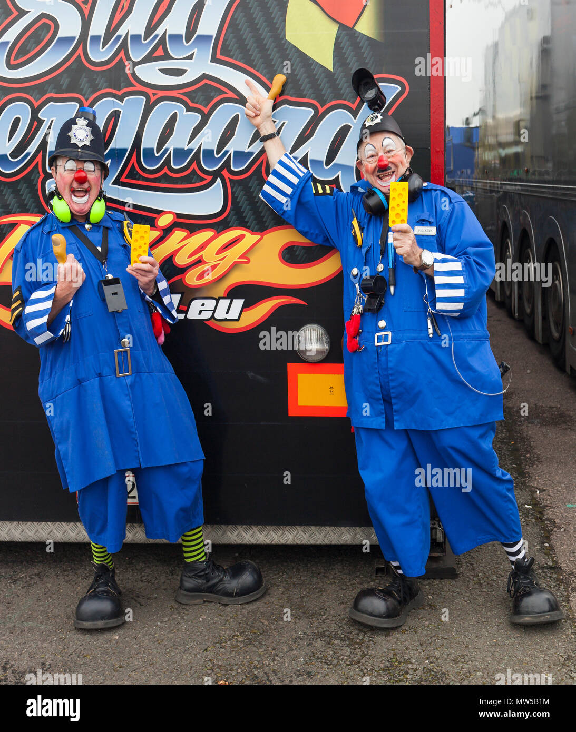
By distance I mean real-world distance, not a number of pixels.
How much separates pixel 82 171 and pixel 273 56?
105cm

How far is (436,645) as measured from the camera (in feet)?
10.8

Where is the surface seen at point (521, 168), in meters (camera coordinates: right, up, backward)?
(2.68, 2.27, -8.46)

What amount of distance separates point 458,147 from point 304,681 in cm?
1140

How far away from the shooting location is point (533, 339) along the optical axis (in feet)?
30.7

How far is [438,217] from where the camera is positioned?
326cm

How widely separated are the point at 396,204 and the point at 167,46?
4.64ft

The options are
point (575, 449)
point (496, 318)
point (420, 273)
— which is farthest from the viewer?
point (496, 318)

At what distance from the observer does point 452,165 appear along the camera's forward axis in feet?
44.5

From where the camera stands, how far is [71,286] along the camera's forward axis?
3207 millimetres

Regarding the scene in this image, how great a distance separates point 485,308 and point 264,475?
139cm

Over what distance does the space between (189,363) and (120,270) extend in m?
0.60

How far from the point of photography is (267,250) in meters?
3.61

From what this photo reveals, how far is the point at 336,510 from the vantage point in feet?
12.4

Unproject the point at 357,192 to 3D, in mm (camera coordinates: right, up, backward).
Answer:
(320, 799, -3396)

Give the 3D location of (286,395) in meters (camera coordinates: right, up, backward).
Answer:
(-0.01, -0.15, -3.72)

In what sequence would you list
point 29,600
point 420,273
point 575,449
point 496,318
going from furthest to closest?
point 496,318
point 575,449
point 29,600
point 420,273

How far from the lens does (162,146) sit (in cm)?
359

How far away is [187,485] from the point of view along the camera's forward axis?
353 cm

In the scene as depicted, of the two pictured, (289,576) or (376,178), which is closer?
(376,178)

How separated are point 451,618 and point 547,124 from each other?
547 centimetres

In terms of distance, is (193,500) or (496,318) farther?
(496,318)
